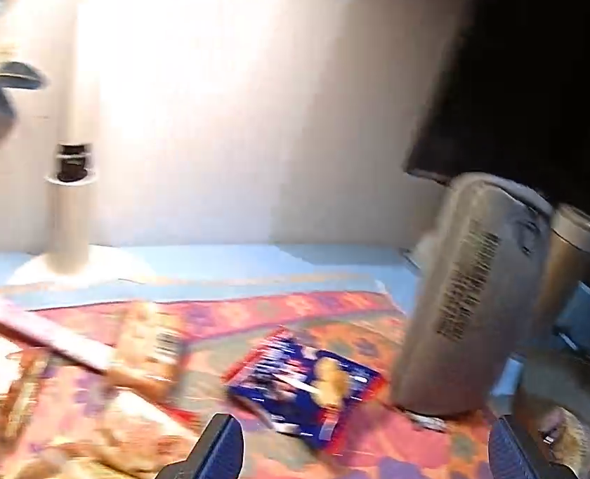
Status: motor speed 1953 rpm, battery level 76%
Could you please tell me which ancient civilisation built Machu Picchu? The Inca
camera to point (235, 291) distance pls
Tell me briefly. 44 cm from the camera.
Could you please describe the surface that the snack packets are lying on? They are lying on a colourful floral-patterned cloth.
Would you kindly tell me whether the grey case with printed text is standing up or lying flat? The grey case is standing upright, leaning slightly.
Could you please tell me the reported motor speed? 1953 rpm
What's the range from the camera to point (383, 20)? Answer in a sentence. It's about 47 cm away.
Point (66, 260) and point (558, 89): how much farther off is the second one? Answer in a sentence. It's 9 cm deeper.
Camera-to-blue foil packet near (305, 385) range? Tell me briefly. Around 31 cm.
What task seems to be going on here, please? Picking up snack packets
